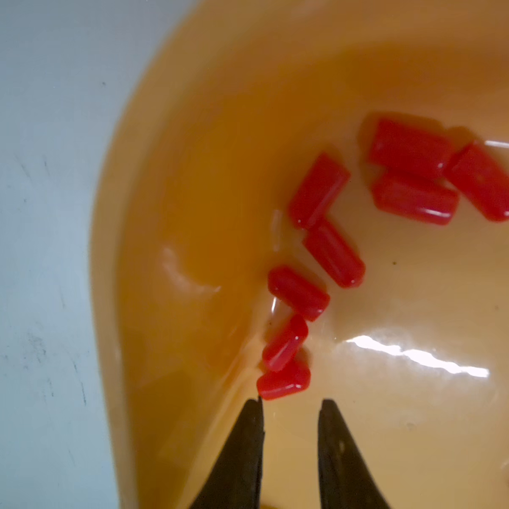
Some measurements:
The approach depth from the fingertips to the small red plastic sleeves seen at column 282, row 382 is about 2 centimetres.
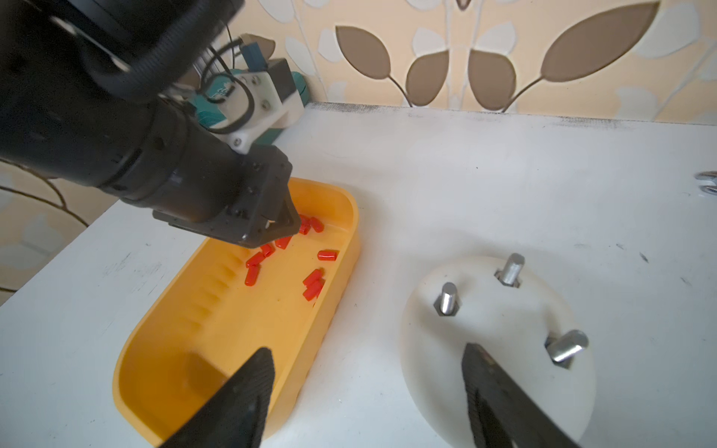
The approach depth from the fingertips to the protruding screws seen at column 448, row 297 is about 4 centimetres.
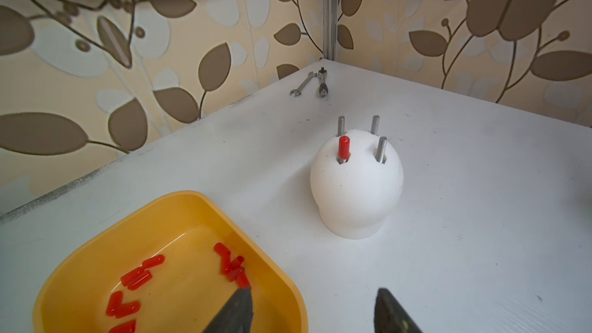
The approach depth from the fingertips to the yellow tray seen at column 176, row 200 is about 18 centimetres.
